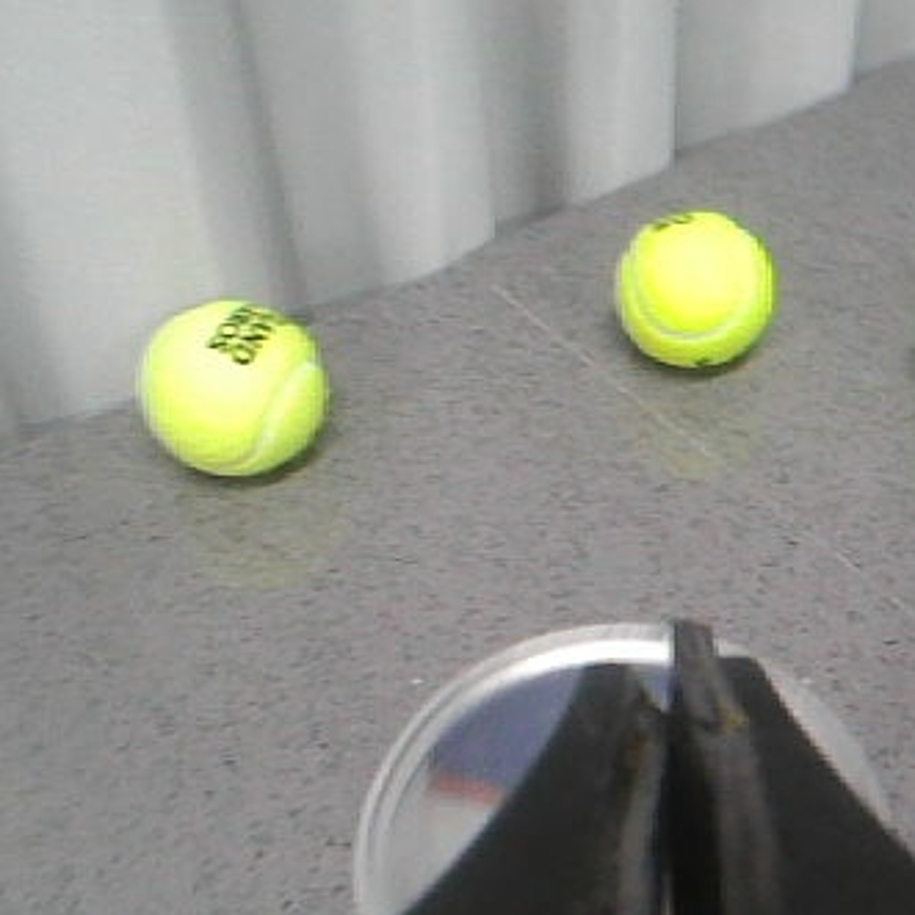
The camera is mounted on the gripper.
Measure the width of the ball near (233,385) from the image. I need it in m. 0.067 m
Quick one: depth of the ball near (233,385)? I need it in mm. 495 mm
